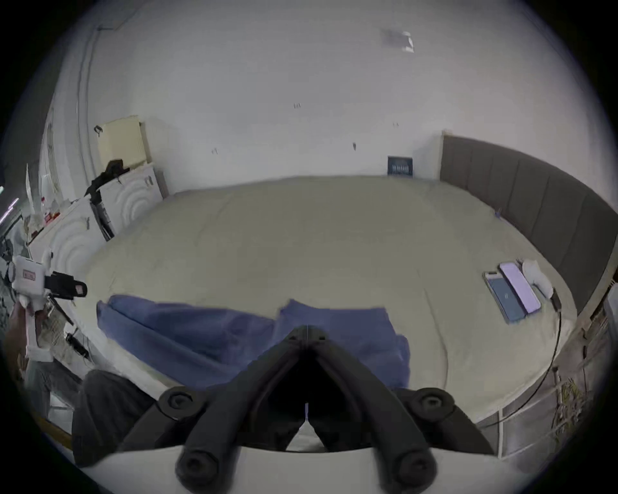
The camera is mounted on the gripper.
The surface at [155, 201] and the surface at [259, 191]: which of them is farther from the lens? Of the surface at [155, 201] and the surface at [259, 191], the more distant from the viewpoint is the surface at [155, 201].
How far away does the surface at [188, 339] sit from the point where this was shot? The surface at [188, 339] appears at a camera distance of 0.217 m.
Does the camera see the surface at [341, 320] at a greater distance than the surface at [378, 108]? no
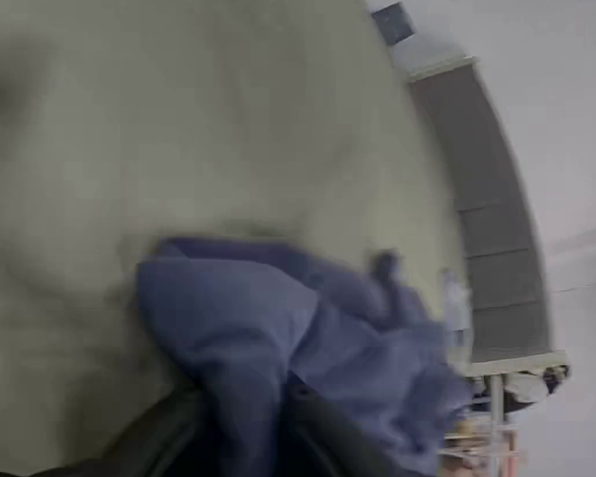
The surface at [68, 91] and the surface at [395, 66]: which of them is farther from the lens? Of the surface at [68, 91] and the surface at [395, 66], the more distant from the viewpoint is the surface at [395, 66].
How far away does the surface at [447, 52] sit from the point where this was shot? The surface at [447, 52] appears at a camera distance of 1.194 m.
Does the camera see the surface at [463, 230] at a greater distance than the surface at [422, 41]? no
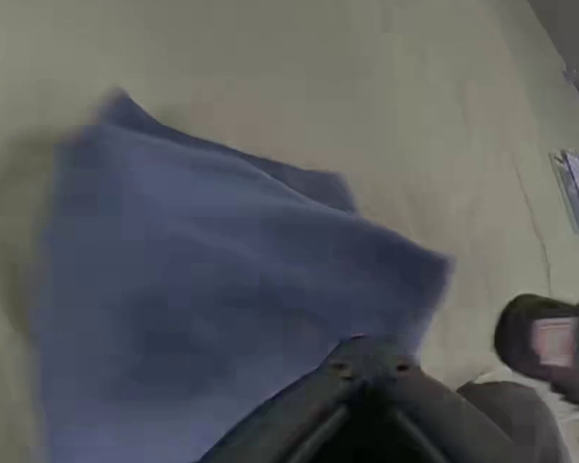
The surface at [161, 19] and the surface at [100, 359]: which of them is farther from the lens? Of the surface at [161, 19] and the surface at [100, 359], the more distant from the viewpoint is the surface at [161, 19].
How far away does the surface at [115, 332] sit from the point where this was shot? The surface at [115, 332] appears at a camera distance of 0.169 m.
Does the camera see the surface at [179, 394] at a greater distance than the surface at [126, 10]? no
